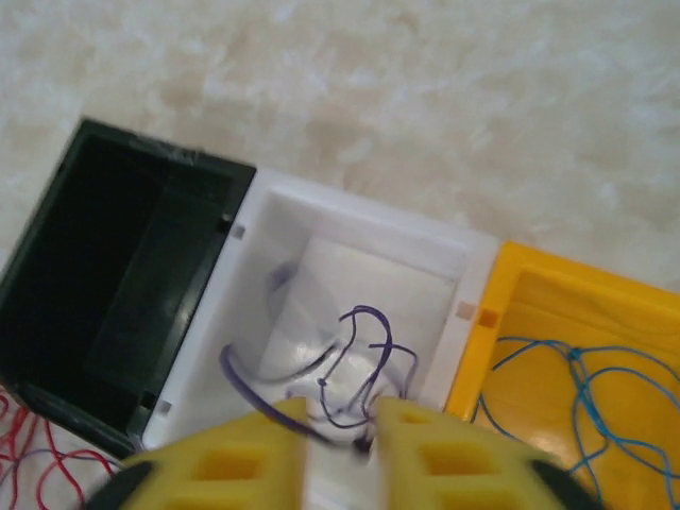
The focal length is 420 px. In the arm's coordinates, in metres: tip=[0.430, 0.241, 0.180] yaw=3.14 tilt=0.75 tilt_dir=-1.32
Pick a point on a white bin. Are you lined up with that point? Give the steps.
White bin: pixel (372, 228)
Where the gripper would land if lowered straight down: (403, 392)
Error right in the picture ~ -0.006 m
Error up in the picture ~ 0.080 m
Picture right, in the arm's axes = (cos(yaw), sin(yaw)) = (cos(3.14), sin(3.14)) = (-1.000, 0.002)
Picture up, in the arm's axes = (-sin(yaw), cos(yaw)) = (-0.002, -1.000)
Move = error right * picture right + error up * picture up = -0.006 * (-1.000, 0.002) + 0.080 * (-0.002, -1.000) = (0.006, -0.080) m
Goal = tip + move = (0.430, 0.241) + (0.006, -0.080) = (0.436, 0.161) m
Length of the move = sqrt(0.006**2 + (-0.080)**2) = 0.080 m
Lined up (within 0.02 m)? 0.080 >= 0.02, so no
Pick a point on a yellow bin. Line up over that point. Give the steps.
Yellow bin: pixel (531, 287)
Where the gripper would land if lowered straight down: (403, 392)
Error right in the picture ~ 0.067 m
Error up in the picture ~ 0.048 m
Picture right, in the arm's axes = (cos(yaw), sin(yaw)) = (cos(3.14), sin(3.14)) = (-1.000, 0.002)
Picture up, in the arm's axes = (-sin(yaw), cos(yaw)) = (-0.002, -1.000)
Move = error right * picture right + error up * picture up = 0.067 * (-1.000, 0.002) + 0.048 * (-0.002, -1.000) = (-0.067, -0.048) m
Goal = tip + move = (0.430, 0.241) + (-0.067, -0.048) = (0.363, 0.193) m
Length of the move = sqrt((-0.067)**2 + (-0.048)**2) = 0.082 m
Lined up to begin with (within 0.02 m)? 0.082 >= 0.02, so no
